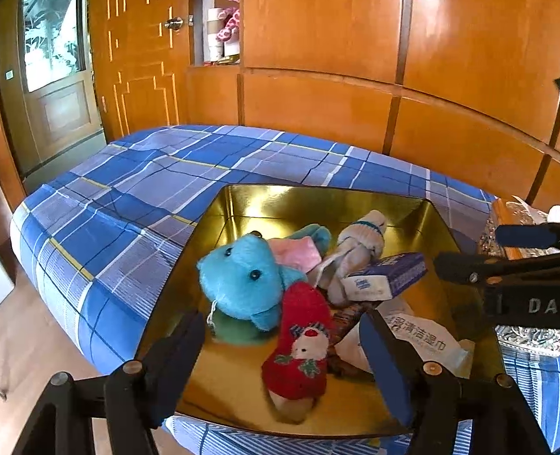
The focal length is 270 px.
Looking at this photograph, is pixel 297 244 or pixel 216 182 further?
pixel 216 182

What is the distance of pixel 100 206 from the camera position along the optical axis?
0.390m

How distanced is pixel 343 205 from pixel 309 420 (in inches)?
10.08

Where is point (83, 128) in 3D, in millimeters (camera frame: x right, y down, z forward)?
(-2451, -1268, 2579)

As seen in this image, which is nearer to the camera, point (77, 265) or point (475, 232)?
point (77, 265)

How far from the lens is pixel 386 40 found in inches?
16.87

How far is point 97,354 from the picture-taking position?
227mm

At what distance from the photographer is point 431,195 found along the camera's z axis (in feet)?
1.409

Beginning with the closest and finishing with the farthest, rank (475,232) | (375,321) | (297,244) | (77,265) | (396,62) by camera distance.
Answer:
(375,321)
(297,244)
(77,265)
(475,232)
(396,62)

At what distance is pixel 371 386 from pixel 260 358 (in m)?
0.097

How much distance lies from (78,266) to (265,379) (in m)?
0.286

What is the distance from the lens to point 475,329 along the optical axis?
0.609 feet

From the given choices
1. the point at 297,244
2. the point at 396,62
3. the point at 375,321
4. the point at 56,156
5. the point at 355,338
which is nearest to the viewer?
the point at 375,321

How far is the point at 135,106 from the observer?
132.6 centimetres

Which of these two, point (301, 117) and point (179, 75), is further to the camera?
point (179, 75)

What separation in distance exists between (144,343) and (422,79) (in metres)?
0.616

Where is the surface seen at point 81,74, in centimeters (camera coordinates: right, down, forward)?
(-241.1, -190.1, 223.7)

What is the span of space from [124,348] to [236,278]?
0.144 m

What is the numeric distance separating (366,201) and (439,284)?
0.458 feet

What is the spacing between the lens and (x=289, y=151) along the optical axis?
549 mm

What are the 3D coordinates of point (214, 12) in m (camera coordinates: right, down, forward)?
(-0.252, -0.834, 0.782)

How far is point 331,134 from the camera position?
61.1 centimetres

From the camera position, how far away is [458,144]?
18.72 inches
